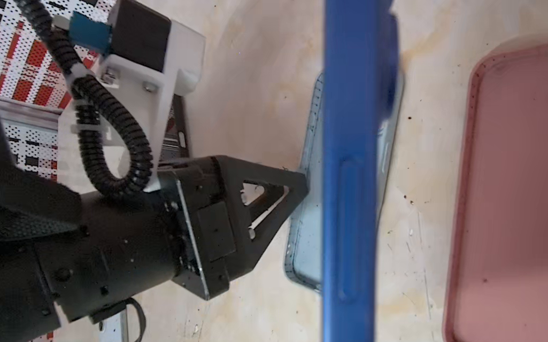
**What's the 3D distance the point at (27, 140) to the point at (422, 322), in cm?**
92.3 cm

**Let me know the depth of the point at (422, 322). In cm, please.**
18.6 cm

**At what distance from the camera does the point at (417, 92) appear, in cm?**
21.3 cm

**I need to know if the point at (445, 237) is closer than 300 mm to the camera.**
yes

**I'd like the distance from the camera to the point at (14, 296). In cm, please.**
16.8 cm

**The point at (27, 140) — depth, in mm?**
880 mm

